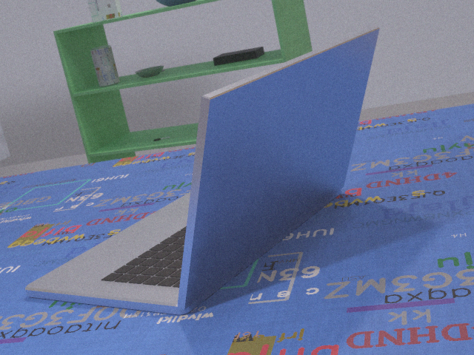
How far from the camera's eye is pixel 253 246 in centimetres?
71.8

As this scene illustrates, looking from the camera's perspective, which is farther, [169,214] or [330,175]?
[169,214]

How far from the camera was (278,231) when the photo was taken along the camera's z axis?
0.76 m

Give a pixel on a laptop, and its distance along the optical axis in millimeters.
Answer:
(238, 186), 642 millimeters

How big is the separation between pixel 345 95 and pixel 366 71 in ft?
0.17

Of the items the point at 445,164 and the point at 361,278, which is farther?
the point at 445,164

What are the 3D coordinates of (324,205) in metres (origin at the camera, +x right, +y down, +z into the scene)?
(0.101, 0.032, 0.849)

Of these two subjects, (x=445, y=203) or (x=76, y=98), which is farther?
(x=76, y=98)

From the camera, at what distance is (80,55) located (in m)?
2.34

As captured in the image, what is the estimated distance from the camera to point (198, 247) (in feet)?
2.03

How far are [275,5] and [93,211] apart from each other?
1107 mm

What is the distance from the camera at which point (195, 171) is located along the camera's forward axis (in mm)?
578

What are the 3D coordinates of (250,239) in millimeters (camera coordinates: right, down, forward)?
(13, 61, 706)

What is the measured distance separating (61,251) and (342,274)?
0.39m

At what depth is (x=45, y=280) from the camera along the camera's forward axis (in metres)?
0.77

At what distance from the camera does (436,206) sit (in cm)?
77.8

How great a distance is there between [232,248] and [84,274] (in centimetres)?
18.3

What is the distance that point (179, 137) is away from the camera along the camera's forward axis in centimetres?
229.7
